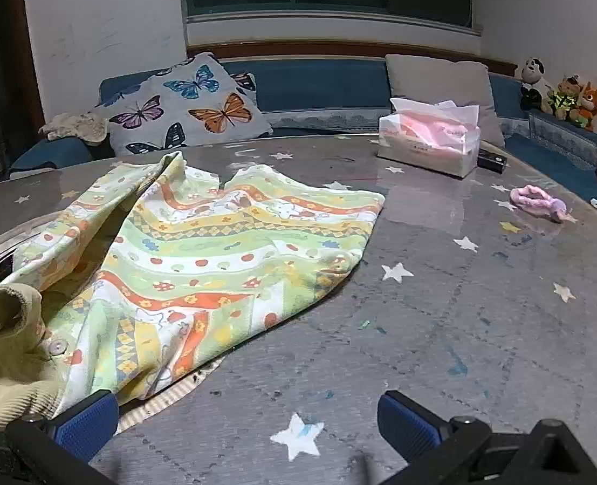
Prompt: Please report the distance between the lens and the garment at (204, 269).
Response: Around 271 mm.

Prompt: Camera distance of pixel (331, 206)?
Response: Maybe 374 mm.

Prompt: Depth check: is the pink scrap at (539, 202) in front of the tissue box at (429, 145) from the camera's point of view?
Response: yes

